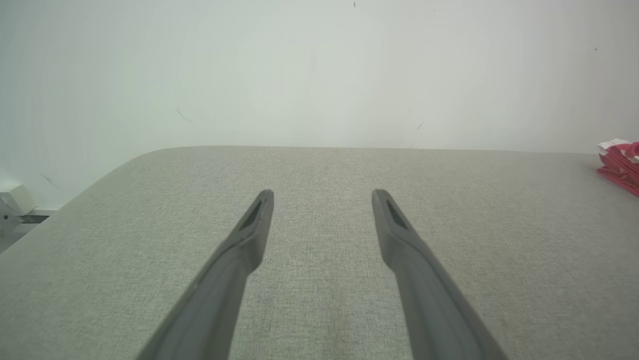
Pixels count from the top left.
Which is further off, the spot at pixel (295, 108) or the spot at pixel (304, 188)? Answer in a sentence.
Between the spot at pixel (304, 188) and the spot at pixel (295, 108), the one that lies farther from the camera is the spot at pixel (295, 108).
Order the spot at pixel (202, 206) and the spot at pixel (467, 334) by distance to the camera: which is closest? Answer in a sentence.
Between the spot at pixel (202, 206) and the spot at pixel (467, 334), the one closer to the camera is the spot at pixel (467, 334).
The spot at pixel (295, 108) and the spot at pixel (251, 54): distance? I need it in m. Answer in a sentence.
The spot at pixel (295, 108) and the spot at pixel (251, 54) are 0.151m apart.
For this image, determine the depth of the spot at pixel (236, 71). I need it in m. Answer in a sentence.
From the viewpoint of this photo, the spot at pixel (236, 71) is 0.550m away.
